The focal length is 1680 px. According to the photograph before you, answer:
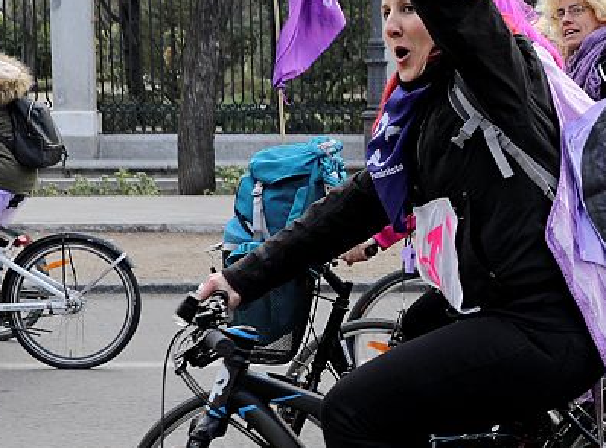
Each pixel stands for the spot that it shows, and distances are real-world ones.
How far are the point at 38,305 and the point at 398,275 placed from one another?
2.64 m

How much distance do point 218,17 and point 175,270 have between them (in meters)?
6.08

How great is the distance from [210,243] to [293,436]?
33.7 feet

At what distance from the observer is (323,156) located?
5.68 meters

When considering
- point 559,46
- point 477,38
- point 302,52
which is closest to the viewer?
point 477,38

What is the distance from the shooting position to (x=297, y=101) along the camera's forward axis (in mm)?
21737

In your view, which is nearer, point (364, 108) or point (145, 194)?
point (145, 194)

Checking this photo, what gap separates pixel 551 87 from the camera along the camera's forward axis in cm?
356

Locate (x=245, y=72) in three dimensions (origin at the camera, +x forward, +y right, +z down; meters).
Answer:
(22.46, -0.76, -2.01)

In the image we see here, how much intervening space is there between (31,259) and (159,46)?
517 inches

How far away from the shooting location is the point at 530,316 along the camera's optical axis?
352cm

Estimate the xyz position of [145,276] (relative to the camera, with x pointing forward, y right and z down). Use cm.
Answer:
(1210, -113, 38)

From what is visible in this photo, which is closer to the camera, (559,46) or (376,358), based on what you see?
(376,358)

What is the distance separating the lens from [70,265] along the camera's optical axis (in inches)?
349

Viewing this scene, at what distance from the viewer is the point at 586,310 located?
3.45m

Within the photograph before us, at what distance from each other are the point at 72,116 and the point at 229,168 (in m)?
2.25

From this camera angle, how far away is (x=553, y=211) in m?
3.47

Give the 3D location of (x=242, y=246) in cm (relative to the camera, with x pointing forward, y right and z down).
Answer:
(564, -20, 7)

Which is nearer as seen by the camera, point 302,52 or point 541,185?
point 541,185

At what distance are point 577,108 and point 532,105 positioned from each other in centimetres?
12

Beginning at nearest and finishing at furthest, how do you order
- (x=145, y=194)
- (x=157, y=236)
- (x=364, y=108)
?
1. (x=157, y=236)
2. (x=145, y=194)
3. (x=364, y=108)

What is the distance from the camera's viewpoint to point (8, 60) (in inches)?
362

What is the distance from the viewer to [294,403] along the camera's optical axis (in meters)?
3.70
